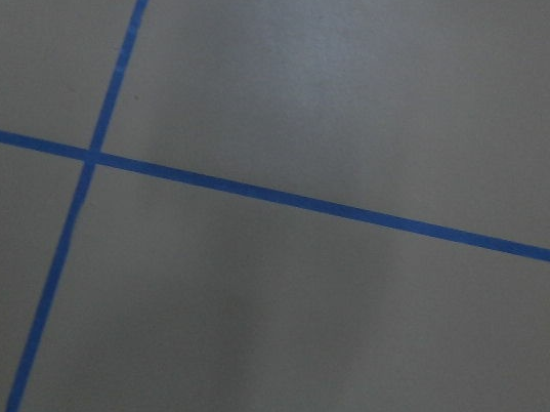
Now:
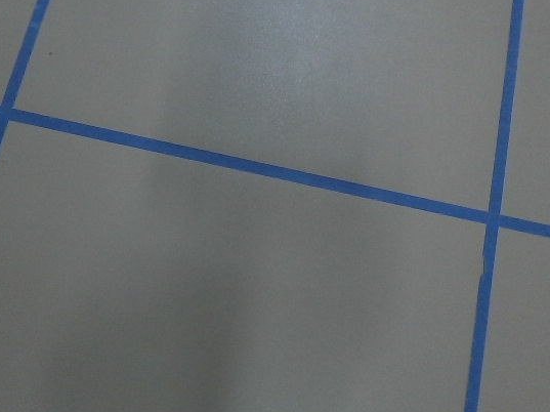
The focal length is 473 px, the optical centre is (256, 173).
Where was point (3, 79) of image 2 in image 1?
[90, 123]
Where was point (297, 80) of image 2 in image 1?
[377, 124]
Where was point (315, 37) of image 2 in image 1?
[394, 81]
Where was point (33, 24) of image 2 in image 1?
[118, 68]
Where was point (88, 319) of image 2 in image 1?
[177, 363]
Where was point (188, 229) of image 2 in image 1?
[274, 273]
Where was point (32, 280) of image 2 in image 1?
[122, 323]
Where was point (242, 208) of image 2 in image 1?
[326, 252]
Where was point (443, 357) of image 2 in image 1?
[529, 404]
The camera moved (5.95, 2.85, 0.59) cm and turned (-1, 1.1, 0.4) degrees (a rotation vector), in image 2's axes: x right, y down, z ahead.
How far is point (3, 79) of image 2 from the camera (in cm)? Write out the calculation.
Match in image 1: (90, 123)
Lens distortion: small
With the camera's turn undone = (90, 123) rotated by (1, -1.1, -0.4) degrees = (79, 115)
Shift in x = 79 − 3 = 76 px
Pixels from centre = 79 − 256 = -177 px
Depth = (focal length × move right − pixels from centre × move ahead) / shift = (473 × 5.95 − (-177) × 0.59) / 76 = (2814.35 − (-104.43)) / 76 = 2918.78 / 76 = 38.4 cm
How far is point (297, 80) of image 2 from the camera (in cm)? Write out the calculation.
Match in image 1: (377, 124)
Lens distortion: small
With the camera's turn undone = (377, 124) rotated by (1, -1.1, -0.4) degrees = (367, 115)
Shift in x = 367 − 297 = 70 px
Pixels from centre = 367 − 256 = 111 px
Depth = (focal length × move right − pixels from centre × move ahead) / shift = (473 × 5.95 − 111 × 0.59) / 70 = (2814.35 − 65.49) / 70 = 2748.86 / 70 = 39.3 cm
